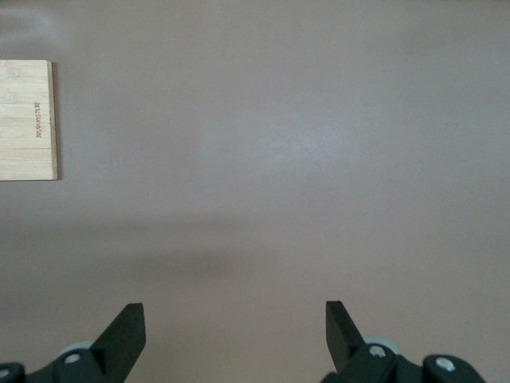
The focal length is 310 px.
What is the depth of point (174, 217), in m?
0.65
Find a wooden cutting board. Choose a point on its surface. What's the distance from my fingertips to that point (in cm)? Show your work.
Where the fingertips would meet: pixel (236, 305), depth: about 16.4 cm
Wooden cutting board: pixel (27, 120), depth: about 61.2 cm
Forward = object depth - fingertip depth = 61.2 - 16.4 = 44.8 cm
Right of the fingertips: about -44.9 cm
Down from the fingertips: about -20.5 cm
Total distance = sqrt(forward^2 + right^2 + down^2) = sqrt(44.8^2 + (-44.9)^2 + (-20.5)^2) = 66.7 cm
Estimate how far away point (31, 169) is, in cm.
61.5
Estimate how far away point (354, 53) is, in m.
0.63
